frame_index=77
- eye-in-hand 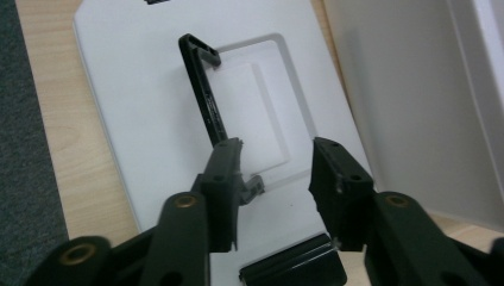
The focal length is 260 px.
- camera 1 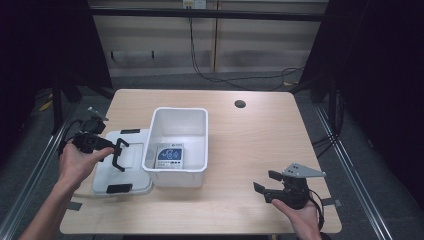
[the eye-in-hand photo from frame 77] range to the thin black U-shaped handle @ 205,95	0.148 m
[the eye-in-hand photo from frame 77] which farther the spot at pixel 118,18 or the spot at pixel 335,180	the spot at pixel 118,18
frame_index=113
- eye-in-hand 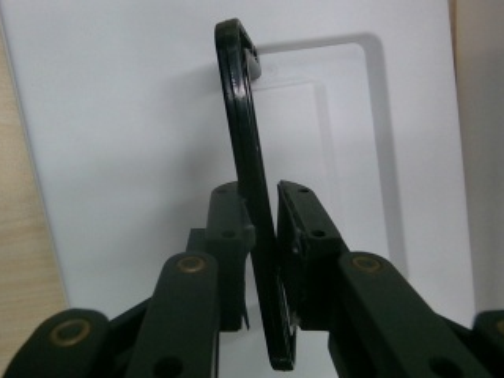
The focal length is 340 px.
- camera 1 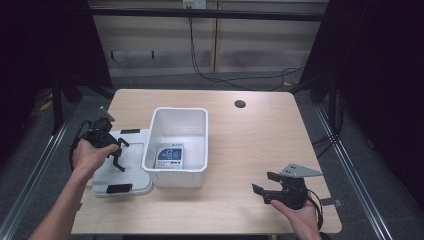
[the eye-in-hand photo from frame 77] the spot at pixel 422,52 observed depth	0.141 m
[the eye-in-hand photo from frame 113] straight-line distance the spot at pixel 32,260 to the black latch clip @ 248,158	0.117 m
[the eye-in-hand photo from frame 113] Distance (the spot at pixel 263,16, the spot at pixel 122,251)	0.110 m
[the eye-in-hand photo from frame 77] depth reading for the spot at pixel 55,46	0.195 m
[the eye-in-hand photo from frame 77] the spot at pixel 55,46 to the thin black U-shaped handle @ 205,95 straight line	0.139 m
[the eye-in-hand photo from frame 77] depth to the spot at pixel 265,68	0.195 m
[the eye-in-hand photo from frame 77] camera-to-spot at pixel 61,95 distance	0.194 m
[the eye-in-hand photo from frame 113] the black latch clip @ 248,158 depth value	0.088 m
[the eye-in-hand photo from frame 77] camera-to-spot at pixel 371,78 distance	0.188 m
